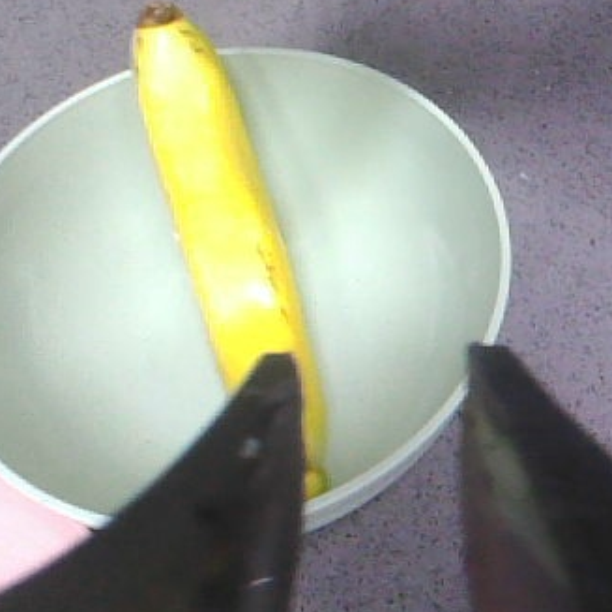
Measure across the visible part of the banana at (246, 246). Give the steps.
Physical span ≈ 3.7 cm
Edges: (186, 265), (281, 236)
Span in pixels = √((281 - 186)² + (265 - 236)²) = 99 px
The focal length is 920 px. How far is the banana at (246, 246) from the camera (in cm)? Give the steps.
Distance from the camera = focal length × physical span / span in pixels = 920 × 3.7 / 99 = 34.4 cm
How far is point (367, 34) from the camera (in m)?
0.52
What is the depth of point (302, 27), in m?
0.52
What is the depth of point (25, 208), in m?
0.35
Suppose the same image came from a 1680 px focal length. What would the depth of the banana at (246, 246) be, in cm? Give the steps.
Distance from the camera = focal length × physical span / span in pixels = 1680 × 3.7 / 99 = 62.8 cm
